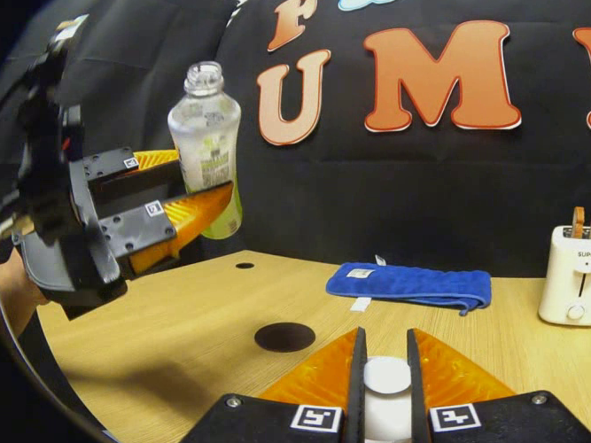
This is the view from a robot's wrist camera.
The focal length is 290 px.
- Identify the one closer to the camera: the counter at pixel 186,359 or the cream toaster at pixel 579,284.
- The cream toaster is nearer the lens.
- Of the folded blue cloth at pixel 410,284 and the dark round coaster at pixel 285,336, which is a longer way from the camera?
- Probably the folded blue cloth.
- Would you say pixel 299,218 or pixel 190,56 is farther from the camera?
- Pixel 190,56.
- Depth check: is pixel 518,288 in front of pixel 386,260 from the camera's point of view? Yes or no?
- yes
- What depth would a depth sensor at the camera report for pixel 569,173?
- It's 326 mm away.
